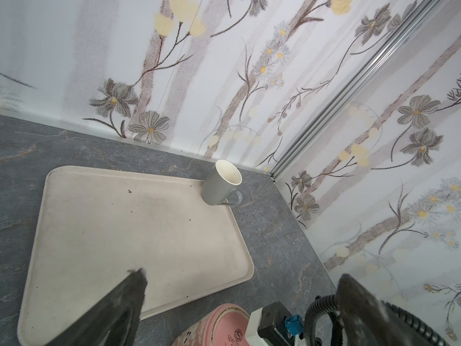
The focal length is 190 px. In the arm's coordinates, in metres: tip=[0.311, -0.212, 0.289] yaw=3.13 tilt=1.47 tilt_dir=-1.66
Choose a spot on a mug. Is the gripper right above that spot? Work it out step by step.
Mug: pixel (214, 192)
Where the gripper would land: below the picture
Error right in the picture ≈ 0.081 m
Error up in the picture ≈ 0.329 m
Picture right, in the arm's axes = (cos(yaw), sin(yaw)) = (cos(3.13), sin(3.13)) = (-1.000, 0.012)
Picture up, in the arm's axes = (-sin(yaw), cos(yaw)) = (-0.012, -1.000)
Move = error right · picture right + error up · picture up = 0.081 · (-1.000, 0.012) + 0.329 · (-0.012, -1.000) = (-0.085, -0.328) m
Goal = tip + move = (0.311, -0.212) + (-0.085, -0.328) = (0.226, -0.540) m
Length of the move = √((-0.085)² + (-0.328)²) = 0.339 m
Lined up (within 0.02 m)? 0.339 ≥ 0.02, so no
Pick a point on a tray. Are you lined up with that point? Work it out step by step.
Tray: pixel (120, 221)
Where the gripper would land: below the picture
Error right in the picture ≈ -0.074 m
Error up in the picture ≈ 0.199 m
Picture right, in the arm's axes = (cos(yaw), sin(yaw)) = (cos(3.13), sin(3.13)) = (-1.000, 0.012)
Picture up, in the arm's axes = (-sin(yaw), cos(yaw)) = (-0.012, -1.000)
Move = error right · picture right + error up · picture up = -0.074 · (-1.000, 0.012) + 0.199 · (-0.012, -1.000) = (0.072, -0.200) m
Goal = tip + move = (0.311, -0.212) + (0.072, -0.200) = (0.383, -0.412) m
Length of the move = √(0.072² + (-0.200)²) = 0.213 m
Lined up (within 0.02 m)? 0.213 ≥ 0.02, so no
